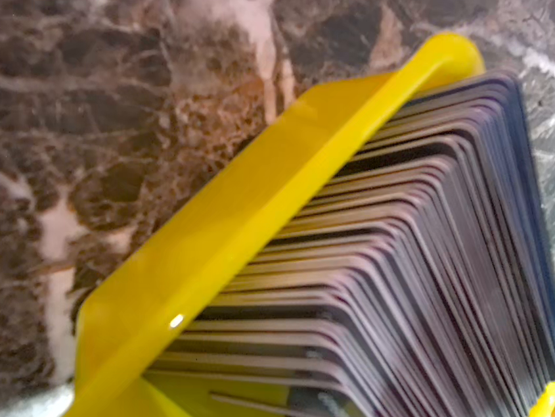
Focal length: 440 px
- need distance the credit cards at <393, 254> to the point at <540, 278>
Give it in cm. Leave out the unit.
= 5.0
- Which of the point at <540, 278> and the credit cards at <393, 254> is the camera farther from?
= point at <540, 278>
- Of the two, the point at <334, 223> and the point at <148, 243>, which is closest to the camera?
= point at <334, 223>
